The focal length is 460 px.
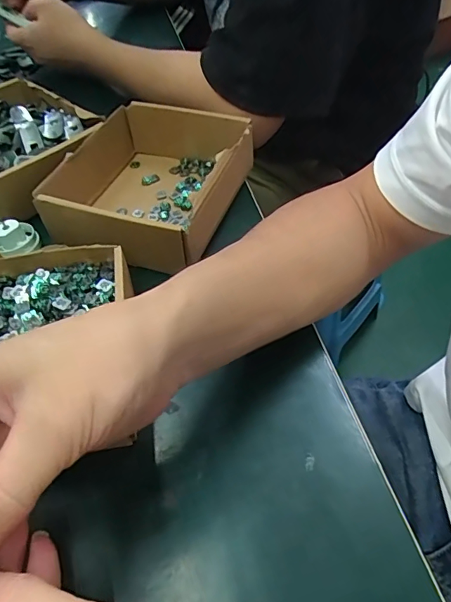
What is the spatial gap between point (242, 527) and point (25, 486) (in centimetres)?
13.9

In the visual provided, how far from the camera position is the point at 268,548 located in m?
0.249

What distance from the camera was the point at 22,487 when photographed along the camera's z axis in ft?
0.526

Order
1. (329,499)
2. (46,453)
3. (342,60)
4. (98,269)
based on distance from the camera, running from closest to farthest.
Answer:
(46,453), (329,499), (98,269), (342,60)

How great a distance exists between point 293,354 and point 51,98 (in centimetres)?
38.3

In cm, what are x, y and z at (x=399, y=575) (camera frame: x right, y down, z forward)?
(8.9, 14.1, 23.5)

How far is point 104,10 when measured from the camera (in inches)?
29.37

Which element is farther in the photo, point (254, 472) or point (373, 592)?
point (254, 472)

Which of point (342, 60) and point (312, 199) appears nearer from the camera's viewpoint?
point (312, 199)

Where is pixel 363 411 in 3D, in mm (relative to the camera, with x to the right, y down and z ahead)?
(144, 115, 477)

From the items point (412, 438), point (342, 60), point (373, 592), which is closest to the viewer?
point (373, 592)

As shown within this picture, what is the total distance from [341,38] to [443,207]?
278 mm

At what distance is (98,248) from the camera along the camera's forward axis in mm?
338

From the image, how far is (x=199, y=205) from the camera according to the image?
1.168ft

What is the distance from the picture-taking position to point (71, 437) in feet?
0.557

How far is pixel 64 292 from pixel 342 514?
228 millimetres

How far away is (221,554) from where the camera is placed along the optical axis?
247mm

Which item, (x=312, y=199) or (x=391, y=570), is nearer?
(x=391, y=570)

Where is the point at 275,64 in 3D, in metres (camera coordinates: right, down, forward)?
(0.047, -0.223, 0.431)

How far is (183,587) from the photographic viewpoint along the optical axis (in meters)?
0.238

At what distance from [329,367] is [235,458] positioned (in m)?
0.091

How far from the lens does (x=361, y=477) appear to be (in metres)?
0.264

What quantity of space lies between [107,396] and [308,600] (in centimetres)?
15.6
